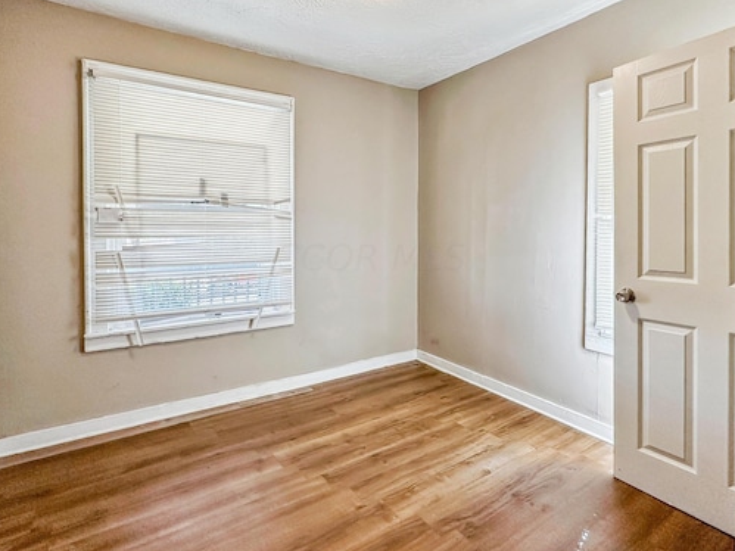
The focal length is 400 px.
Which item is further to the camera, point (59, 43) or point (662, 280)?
point (59, 43)

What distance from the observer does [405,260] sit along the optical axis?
12.7ft

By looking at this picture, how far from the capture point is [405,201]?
12.5 ft

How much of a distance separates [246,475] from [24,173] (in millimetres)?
2110

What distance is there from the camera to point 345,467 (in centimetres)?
225

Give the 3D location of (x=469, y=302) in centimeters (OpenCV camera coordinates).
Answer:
(86, 22, 343)

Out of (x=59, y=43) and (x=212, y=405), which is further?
(x=212, y=405)

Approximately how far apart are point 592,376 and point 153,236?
2.97 meters

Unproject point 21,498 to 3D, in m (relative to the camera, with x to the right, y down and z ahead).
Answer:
(-1.65, 1.06, 2.00)

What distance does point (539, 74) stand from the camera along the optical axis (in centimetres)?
272

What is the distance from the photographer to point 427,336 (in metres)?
3.89

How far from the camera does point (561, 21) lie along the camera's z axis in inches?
98.6

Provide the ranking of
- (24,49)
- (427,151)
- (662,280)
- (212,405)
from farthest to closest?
(427,151) → (212,405) → (24,49) → (662,280)

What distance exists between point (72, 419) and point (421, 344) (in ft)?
9.00

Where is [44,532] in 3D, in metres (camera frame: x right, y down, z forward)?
(-1.37, 1.09, 1.78)

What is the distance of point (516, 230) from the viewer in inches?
117

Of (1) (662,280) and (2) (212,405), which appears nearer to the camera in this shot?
(1) (662,280)

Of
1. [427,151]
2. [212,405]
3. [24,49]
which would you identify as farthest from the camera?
[427,151]

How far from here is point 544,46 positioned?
2.67 metres

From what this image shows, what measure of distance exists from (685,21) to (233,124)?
2760 mm

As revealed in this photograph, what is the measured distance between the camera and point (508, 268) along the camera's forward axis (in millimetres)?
3071

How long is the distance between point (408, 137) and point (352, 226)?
1.06m

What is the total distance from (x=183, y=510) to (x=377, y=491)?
0.91m
